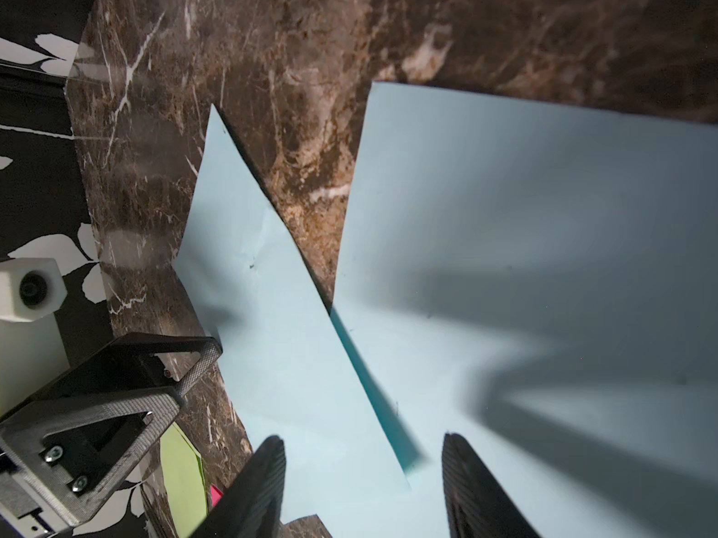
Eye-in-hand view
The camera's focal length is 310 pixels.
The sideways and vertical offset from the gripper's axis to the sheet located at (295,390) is 3.7 cm to the left and 4.5 cm down.
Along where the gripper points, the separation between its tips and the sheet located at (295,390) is 6.4 cm.
